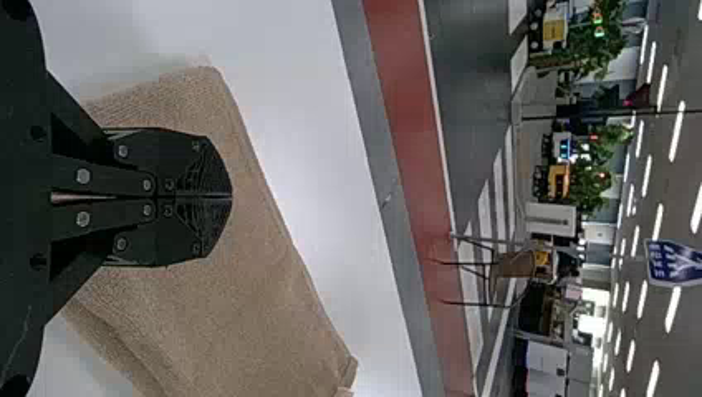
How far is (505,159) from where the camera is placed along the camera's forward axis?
19.935 ft

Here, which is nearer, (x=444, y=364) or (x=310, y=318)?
(x=310, y=318)

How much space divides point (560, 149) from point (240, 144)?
11156 millimetres

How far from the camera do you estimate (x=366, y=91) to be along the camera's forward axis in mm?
2094

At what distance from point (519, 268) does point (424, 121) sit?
1.780 m

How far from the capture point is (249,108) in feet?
1.075

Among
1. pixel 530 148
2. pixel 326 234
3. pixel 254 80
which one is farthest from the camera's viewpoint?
pixel 530 148

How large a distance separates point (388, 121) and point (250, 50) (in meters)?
2.089

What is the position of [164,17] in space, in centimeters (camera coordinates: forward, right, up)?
(25.6, -13.4, 13.0)

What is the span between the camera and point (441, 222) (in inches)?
134.55

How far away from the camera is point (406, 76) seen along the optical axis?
2553 millimetres

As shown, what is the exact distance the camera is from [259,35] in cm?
33.0

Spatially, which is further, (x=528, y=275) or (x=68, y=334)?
(x=528, y=275)

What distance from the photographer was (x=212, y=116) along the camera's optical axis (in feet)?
0.937

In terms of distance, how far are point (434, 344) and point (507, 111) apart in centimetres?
439.8

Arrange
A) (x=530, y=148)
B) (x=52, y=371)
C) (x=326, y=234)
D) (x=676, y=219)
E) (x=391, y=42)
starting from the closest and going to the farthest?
(x=52, y=371), (x=326, y=234), (x=391, y=42), (x=676, y=219), (x=530, y=148)

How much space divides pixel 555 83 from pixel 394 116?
25.585ft

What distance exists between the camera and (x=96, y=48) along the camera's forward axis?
222 millimetres

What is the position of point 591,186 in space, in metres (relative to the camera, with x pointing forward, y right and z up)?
(9.621, 6.512, 0.299)

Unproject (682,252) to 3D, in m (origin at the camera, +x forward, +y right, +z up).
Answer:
(2.622, 2.449, -0.408)

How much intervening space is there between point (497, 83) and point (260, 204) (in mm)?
5744

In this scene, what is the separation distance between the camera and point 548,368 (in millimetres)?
7521

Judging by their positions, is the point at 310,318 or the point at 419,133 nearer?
the point at 310,318
